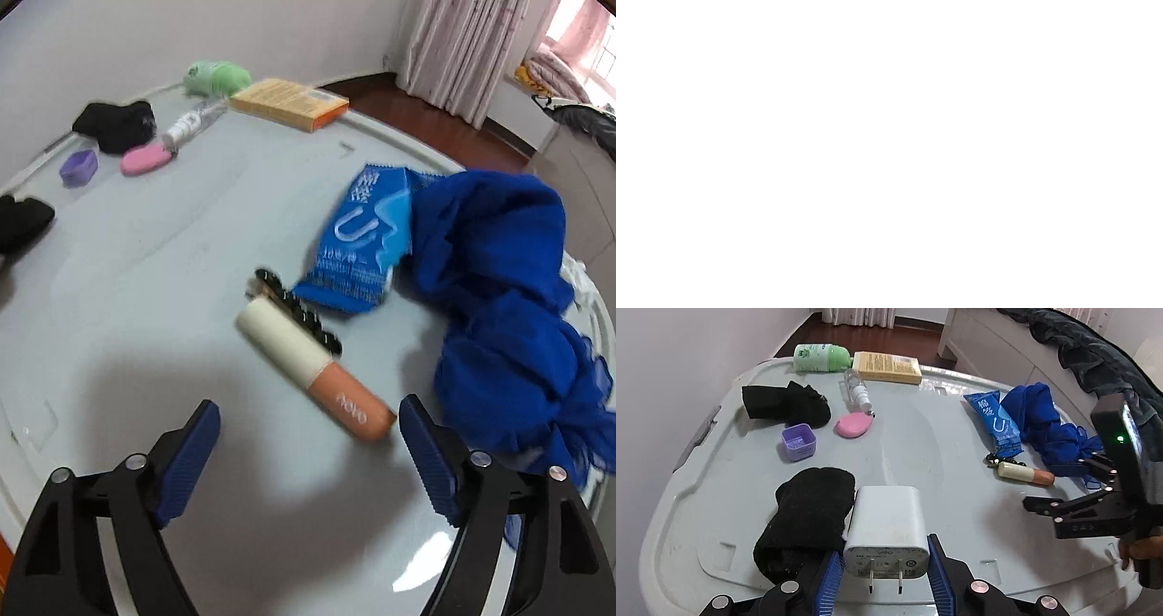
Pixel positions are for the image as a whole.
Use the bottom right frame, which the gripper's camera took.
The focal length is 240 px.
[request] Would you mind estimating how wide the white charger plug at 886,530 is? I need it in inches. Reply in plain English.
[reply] The estimated width of the white charger plug at 886,530 is 1.5 inches.
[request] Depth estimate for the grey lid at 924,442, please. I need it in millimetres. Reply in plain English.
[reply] The estimated depth of the grey lid at 924,442 from the camera is 283 millimetres.
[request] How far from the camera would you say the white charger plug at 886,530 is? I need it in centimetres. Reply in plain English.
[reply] Looking through the camera, the white charger plug at 886,530 is about 11.2 centimetres away.
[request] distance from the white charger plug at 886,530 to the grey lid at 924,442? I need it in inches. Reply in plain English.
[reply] The distance separating the white charger plug at 886,530 and the grey lid at 924,442 is roughly 7.5 inches.
